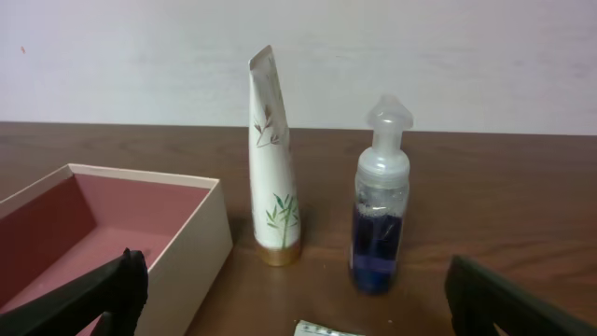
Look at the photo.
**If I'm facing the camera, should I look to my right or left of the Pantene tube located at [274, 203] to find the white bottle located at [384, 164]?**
left

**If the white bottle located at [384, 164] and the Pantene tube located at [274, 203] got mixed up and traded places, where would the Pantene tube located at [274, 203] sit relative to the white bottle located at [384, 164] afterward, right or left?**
right

